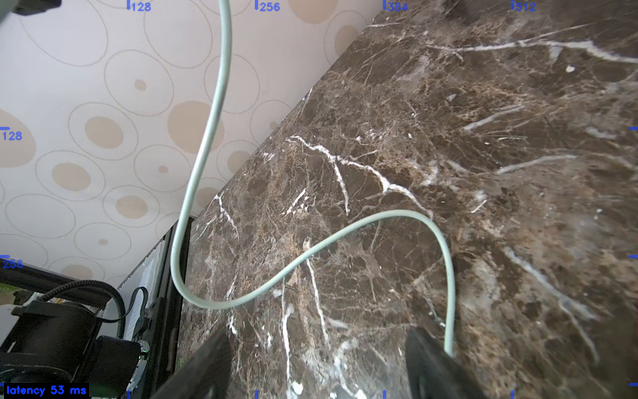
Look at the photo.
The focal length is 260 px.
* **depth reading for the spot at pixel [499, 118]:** 20.6 centimetres.
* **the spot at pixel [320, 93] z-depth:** 45.3 centimetres.
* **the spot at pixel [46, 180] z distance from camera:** 49.0 centimetres.
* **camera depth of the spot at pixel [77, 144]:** 47.6 centimetres.
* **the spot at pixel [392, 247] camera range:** 21.2 centimetres.
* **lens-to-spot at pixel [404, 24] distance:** 37.9 centimetres.
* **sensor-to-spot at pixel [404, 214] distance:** 21.5 centimetres.
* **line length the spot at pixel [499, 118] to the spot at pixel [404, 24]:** 25.2 centimetres.
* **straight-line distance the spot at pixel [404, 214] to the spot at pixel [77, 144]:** 59.0 centimetres.
